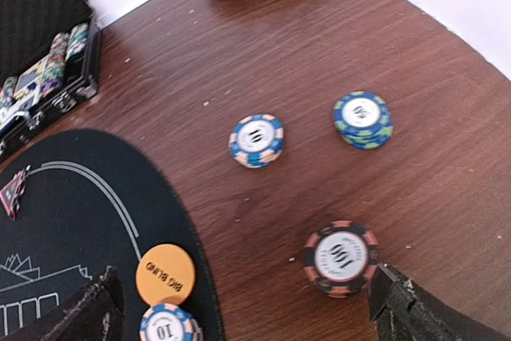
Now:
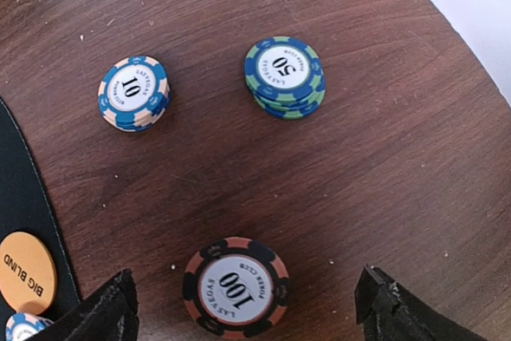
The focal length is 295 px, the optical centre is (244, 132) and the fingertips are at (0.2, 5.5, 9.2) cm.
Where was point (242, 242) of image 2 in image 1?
[345, 223]
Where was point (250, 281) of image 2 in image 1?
[351, 249]
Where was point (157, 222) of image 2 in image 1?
[279, 228]
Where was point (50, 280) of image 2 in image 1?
[189, 278]
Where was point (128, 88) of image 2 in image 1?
[254, 137]
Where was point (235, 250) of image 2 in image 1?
[340, 228]
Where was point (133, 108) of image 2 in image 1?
[259, 149]
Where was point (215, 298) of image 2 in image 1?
[326, 263]
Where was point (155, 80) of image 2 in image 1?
[273, 129]
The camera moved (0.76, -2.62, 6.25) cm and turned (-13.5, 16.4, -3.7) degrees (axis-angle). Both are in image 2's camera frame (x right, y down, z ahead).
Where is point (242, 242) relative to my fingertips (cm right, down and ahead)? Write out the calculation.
Match in image 1: (345, 223)
Lens distortion: large, but it has little effect on this depth
Corrected for the turn = (345, 223) rotated by (13.5, -16.4, 3.7) degrees = (251, 151)
Disparity in y = 151 - 242 = -91 px
Pixels from centre = 151 - 132 = 19 px
Depth = (focal length × move down - pixels from centre × move ahead) / disparity = (295 × (-2.62) - 19 × 6.25) / (-91) = (-772.9 - 118.75) / (-91) = -891.65 / (-91) = 9.8 cm
Right of the camera ≈ 0.0 cm
Down from the camera ≈ 3.8 cm
Offset = (right, down, depth) - fingertips = (0.0, 3.8, 9.8) - (0.2, 5.5, 9.2) = (-0.2, -1.7, 0.6) cm
Is that point where the fingertips would close? maybe
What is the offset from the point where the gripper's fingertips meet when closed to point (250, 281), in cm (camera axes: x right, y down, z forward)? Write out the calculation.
Match in image 1: (351, 249)
Lens distortion: large, but it has little effect on this depth
Corrected for the turn = (351, 249) rotated by (13.5, -16.4, 3.7) degrees = (254, 173)
Disparity in y = 173 - 281 = -108 px
Pixels from centre = 173 - 132 = 41 px
Depth = (focal length × move down - pixels from centre × move ahead) / disparity = (295 × (-2.62) - 41 × 6.25) / (-108) = (-772.9 - 256.25) / (-108) = -1029.15 / (-108) = 9.5 cm
Right of the camera ≈ 0.2 cm
Down from the camera ≈ 5.3 cm
Offset = (right, down, depth) - fingertips = (0.2, 5.3, 9.5) - (0.2, 5.5, 9.2) = (0.0, -0.2, 0.3) cm
Is that point where the fingertips would close? yes
